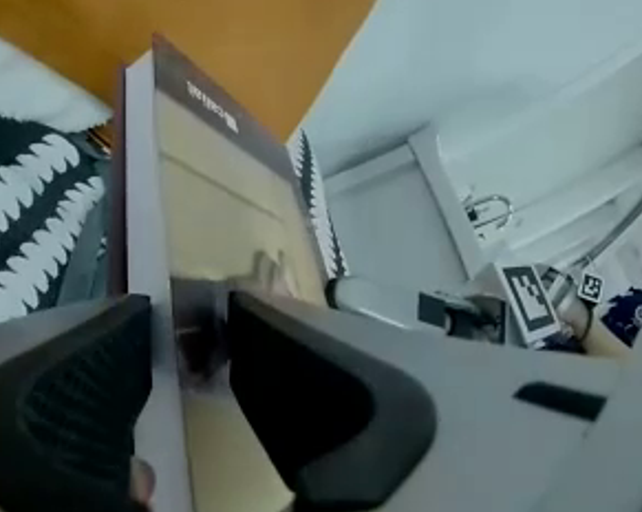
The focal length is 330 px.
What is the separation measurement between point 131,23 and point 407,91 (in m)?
0.721

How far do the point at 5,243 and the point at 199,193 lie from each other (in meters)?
0.230

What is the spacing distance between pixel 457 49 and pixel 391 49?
0.590 feet

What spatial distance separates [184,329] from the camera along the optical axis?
107mm

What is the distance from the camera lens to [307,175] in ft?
1.640

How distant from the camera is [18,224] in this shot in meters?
0.216

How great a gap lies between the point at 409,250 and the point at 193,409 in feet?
2.780

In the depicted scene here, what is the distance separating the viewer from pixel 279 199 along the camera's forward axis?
16.7 cm

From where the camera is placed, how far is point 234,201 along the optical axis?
0.135 meters

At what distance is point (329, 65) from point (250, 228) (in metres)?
0.319

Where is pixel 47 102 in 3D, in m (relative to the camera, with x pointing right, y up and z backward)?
(-0.253, 0.132, -0.218)

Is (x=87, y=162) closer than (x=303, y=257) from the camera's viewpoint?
No

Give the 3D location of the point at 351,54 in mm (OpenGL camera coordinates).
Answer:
(88, 398, -623)

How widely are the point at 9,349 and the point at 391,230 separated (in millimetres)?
921

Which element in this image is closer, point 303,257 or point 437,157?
point 303,257

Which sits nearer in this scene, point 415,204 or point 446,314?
point 446,314

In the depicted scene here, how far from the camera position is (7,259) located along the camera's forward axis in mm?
205

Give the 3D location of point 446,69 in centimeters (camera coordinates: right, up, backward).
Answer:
(32.8, 41.1, -74.7)

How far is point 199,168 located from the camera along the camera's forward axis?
0.120 meters

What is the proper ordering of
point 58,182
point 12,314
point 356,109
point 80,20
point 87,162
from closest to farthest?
point 80,20, point 12,314, point 58,182, point 87,162, point 356,109

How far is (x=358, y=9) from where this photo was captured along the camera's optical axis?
1.187 feet

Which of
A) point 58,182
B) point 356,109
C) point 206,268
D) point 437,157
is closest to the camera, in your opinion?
point 206,268

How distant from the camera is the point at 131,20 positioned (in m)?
0.190
